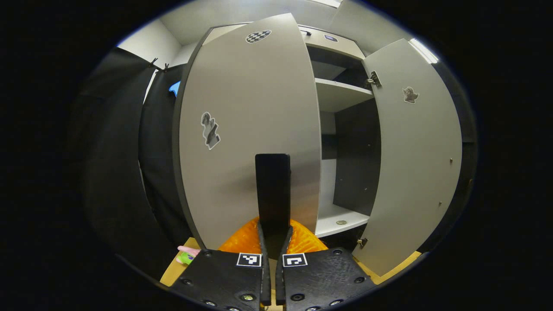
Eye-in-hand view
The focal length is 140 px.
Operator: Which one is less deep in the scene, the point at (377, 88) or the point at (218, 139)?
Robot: The point at (218, 139).
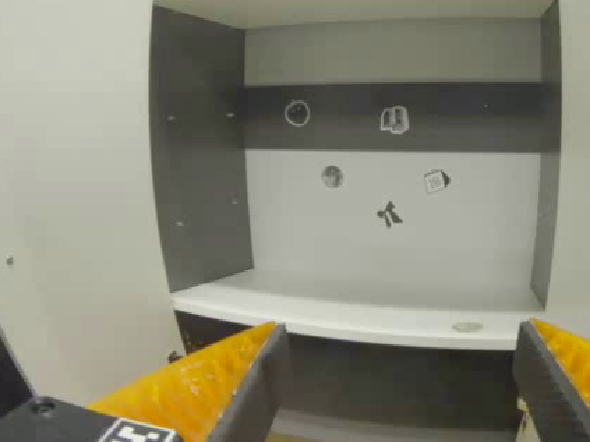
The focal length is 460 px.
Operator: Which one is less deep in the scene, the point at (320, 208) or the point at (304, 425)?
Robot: The point at (304, 425).
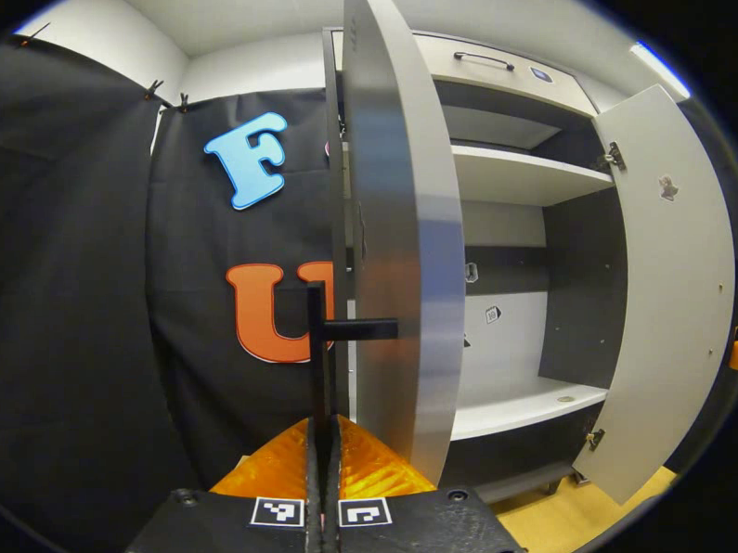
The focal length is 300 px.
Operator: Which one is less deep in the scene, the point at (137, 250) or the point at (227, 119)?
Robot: The point at (137, 250).
